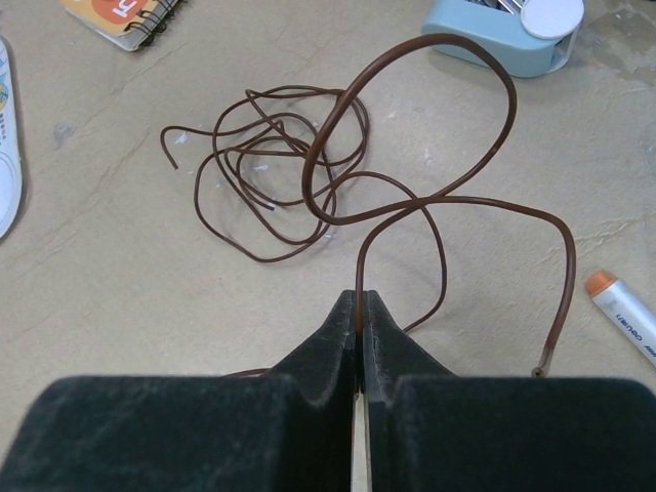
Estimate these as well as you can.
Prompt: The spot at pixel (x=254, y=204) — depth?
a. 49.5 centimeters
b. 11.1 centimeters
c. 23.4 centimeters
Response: c

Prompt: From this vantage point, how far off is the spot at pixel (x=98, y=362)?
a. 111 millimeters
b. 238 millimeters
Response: b

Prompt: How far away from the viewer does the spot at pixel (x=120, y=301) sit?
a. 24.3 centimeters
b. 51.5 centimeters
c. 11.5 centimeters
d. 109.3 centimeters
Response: a

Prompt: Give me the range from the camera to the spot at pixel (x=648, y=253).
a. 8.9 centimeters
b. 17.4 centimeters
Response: b

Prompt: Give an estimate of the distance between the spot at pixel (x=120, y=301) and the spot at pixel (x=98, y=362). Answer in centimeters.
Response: 3.2 centimeters

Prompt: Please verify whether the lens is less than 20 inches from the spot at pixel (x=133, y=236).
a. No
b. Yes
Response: b

